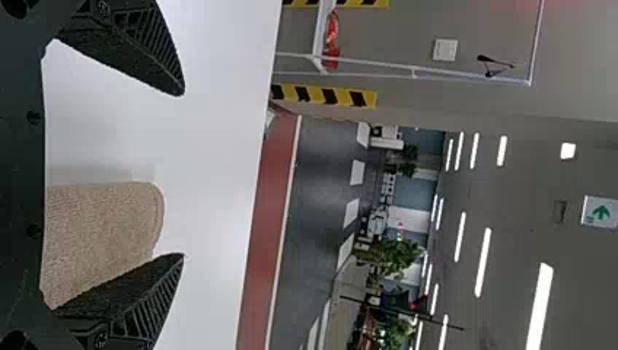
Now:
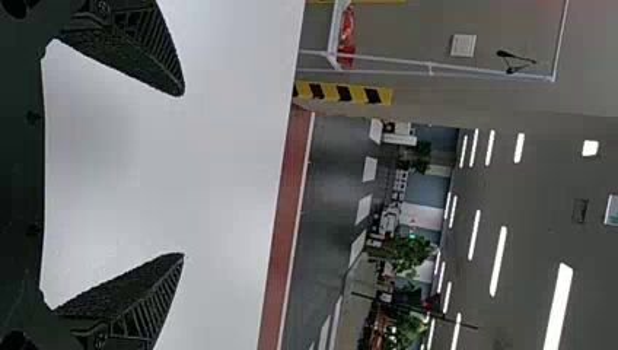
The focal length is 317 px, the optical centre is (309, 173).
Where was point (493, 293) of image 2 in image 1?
[478, 294]
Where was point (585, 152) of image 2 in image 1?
[563, 155]
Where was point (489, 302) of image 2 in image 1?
[474, 303]
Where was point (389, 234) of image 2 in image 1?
[377, 237]
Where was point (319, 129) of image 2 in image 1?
[306, 132]
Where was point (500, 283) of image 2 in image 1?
[485, 284]
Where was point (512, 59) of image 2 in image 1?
[491, 63]
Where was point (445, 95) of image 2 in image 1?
[428, 98]
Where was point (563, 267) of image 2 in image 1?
[544, 266]
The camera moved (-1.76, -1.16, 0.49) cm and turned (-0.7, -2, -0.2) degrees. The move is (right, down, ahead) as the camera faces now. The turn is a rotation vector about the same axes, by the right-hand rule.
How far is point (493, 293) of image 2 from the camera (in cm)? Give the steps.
Same point in image 1: (478, 294)
Lens distortion: small
Without the rotation = (478, 294) rotated by (0.7, 2, 0.2) degrees = (491, 293)
Shift in x = 491 − 493 = -2 px, too small to triangulate
Estimated depth ≈ 555.3 cm
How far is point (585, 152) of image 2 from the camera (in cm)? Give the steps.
Same point in image 1: (563, 155)
Lens distortion: small
Without the rotation = (563, 155) rotated by (0.7, 2, 0.2) degrees = (582, 151)
Shift in x = 582 − 585 = -3 px, too small to triangulate
Estimated depth ≈ 326.0 cm
